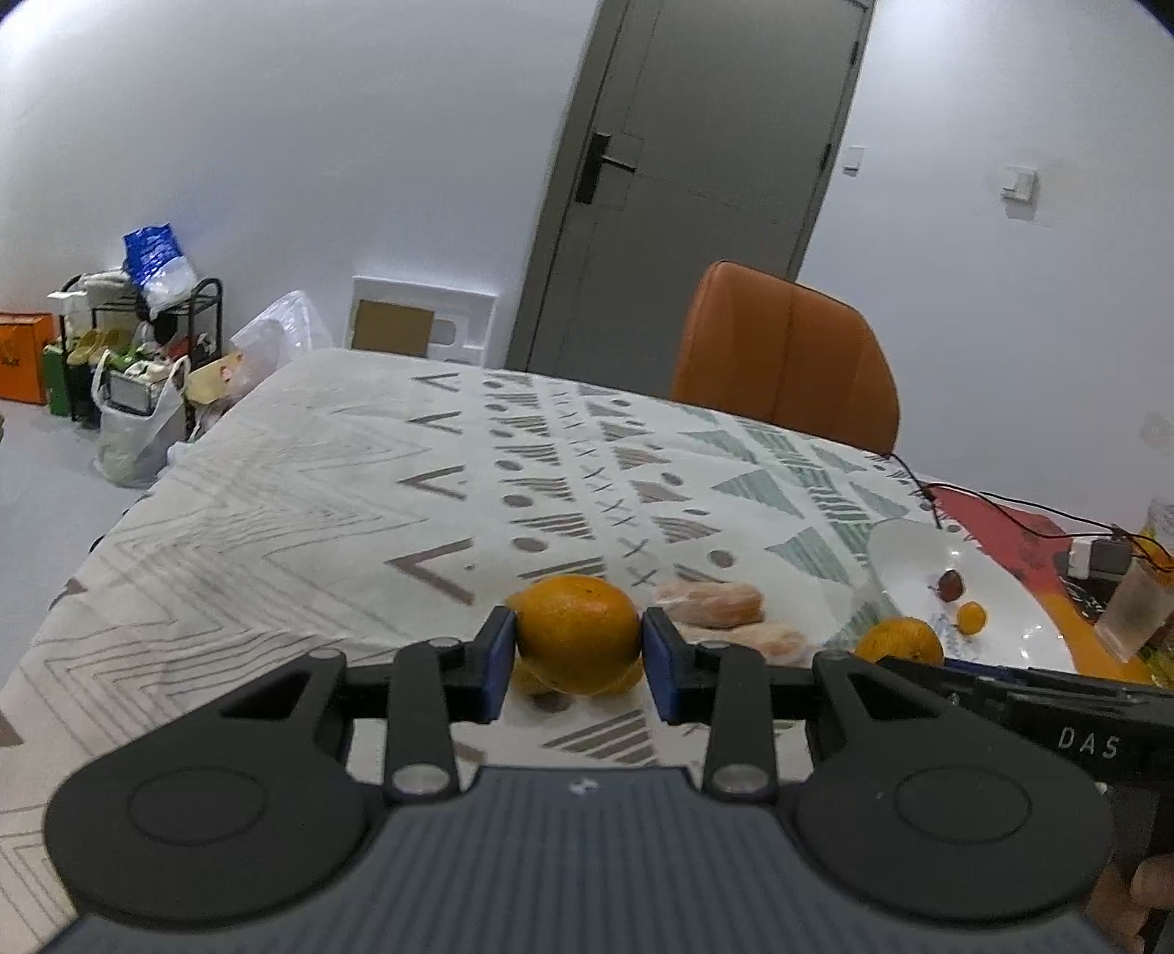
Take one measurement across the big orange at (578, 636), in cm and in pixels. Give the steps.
Physical size ~ 3.2 cm
Opposite edges: (564, 575), (592, 694)
Apparent size = sqrt((592 - 564)**2 + (694 - 575)**2) = 122 px
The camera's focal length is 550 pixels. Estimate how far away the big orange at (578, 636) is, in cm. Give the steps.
Depth = focal length * physical size / apparent size = 550 * 3.2 / 122 = 14.4 cm
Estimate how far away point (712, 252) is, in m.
1.60
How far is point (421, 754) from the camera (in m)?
0.07
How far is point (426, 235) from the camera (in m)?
1.46
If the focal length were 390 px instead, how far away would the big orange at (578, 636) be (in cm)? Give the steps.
Depth = focal length * physical size / apparent size = 390 * 3.2 / 122 = 10.2 cm
